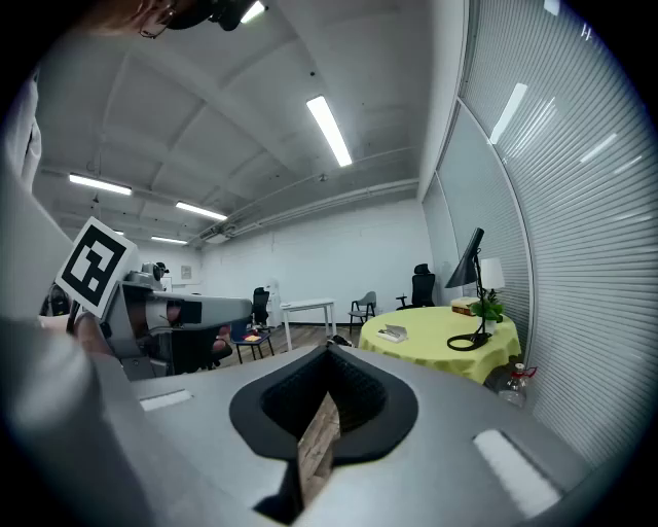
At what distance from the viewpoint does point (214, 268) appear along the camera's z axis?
5.461m

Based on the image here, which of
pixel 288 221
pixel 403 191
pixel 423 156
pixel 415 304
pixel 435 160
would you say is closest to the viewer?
pixel 435 160

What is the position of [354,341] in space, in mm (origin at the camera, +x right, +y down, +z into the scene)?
(435, 1322, 2494)

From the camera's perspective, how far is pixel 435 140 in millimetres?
1361

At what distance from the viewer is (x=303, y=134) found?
7.579ft

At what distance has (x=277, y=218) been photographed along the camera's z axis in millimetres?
3668

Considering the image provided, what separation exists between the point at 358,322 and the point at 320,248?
192.5cm

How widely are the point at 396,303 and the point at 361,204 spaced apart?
231.0cm

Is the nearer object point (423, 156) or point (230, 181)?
point (423, 156)

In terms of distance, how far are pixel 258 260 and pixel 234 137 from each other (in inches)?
127.55

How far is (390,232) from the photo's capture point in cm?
310.9

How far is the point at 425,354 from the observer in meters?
0.549

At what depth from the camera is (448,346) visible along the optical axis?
0.551 m

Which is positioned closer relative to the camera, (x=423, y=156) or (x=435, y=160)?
(x=435, y=160)

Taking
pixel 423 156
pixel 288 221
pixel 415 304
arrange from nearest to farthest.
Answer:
pixel 423 156 < pixel 415 304 < pixel 288 221

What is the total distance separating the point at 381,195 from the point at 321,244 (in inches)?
71.68

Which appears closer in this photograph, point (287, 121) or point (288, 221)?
point (287, 121)

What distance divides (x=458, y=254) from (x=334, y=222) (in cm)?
266.3

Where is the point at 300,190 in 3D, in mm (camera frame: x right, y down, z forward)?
(-725, -1892, 3736)

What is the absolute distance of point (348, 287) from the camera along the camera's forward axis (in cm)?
339.4

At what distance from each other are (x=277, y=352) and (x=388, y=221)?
3298 mm

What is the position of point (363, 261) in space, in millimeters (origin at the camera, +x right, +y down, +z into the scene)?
(745, -54, 3297)

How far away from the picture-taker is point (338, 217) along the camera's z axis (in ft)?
11.783
